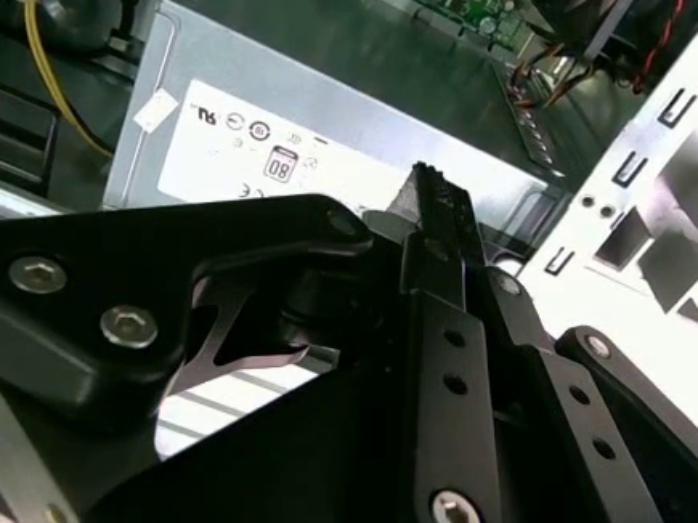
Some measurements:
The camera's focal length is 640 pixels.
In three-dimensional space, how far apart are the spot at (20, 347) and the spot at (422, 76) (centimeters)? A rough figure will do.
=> Around 20 centimeters, point to point.
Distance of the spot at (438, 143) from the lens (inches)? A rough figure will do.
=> It's 8 inches away.
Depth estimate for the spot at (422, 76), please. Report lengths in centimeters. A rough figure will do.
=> Estimated at 24 centimeters.
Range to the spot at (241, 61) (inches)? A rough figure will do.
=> Roughly 8 inches from the viewpoint.
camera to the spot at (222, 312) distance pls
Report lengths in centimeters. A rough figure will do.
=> 10 centimeters, roughly.
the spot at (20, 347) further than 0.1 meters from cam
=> no
